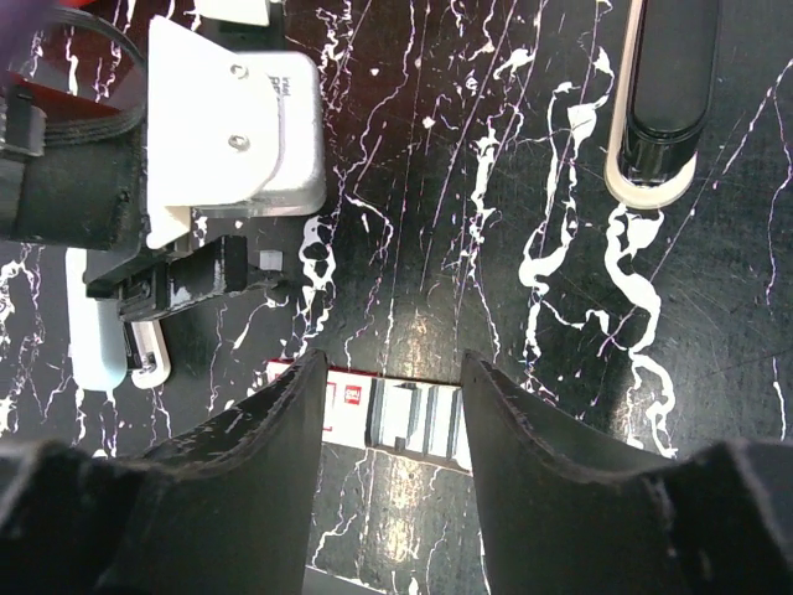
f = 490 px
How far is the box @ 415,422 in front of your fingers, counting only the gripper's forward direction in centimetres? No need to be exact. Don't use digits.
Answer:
three centimetres
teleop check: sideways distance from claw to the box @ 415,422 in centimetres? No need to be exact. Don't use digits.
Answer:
right one centimetre
